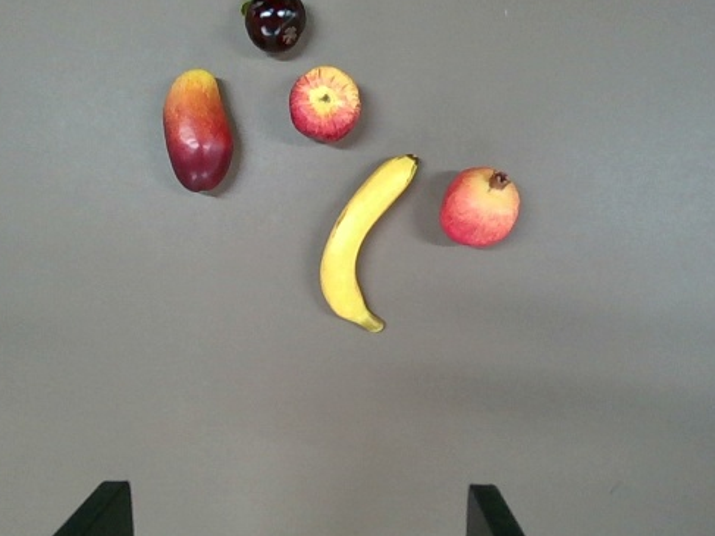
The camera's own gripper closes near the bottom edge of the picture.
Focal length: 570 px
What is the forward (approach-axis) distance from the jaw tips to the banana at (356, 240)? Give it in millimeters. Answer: roughly 436 mm
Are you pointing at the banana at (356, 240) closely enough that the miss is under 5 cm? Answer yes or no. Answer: no
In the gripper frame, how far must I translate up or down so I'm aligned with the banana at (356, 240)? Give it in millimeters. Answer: up by 85 mm
